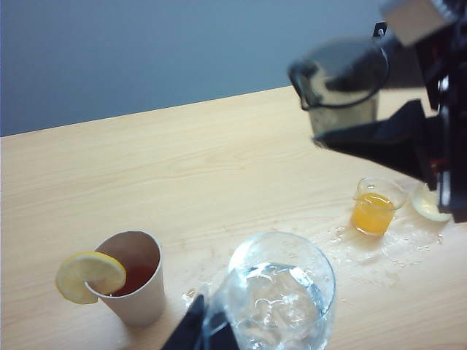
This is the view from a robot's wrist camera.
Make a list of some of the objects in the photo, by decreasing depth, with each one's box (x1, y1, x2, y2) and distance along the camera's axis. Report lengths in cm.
small glass beaker: [351, 177, 407, 236]; 45.5 cm
paper cup: [86, 230, 166, 327]; 36.8 cm
lemon slice: [55, 251, 126, 304]; 32.2 cm

